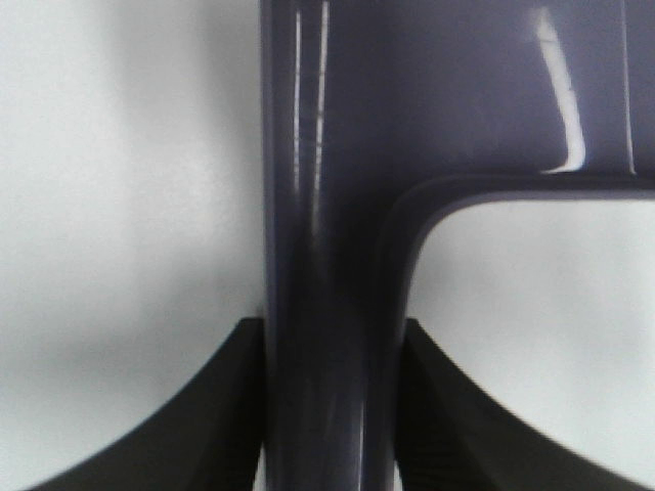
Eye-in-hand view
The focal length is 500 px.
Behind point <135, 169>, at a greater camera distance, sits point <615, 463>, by 0.03m.
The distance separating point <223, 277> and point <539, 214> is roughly 0.08m.
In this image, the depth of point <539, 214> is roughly 0.13m.
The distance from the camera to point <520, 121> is 0.12m.
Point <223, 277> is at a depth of 0.12m.
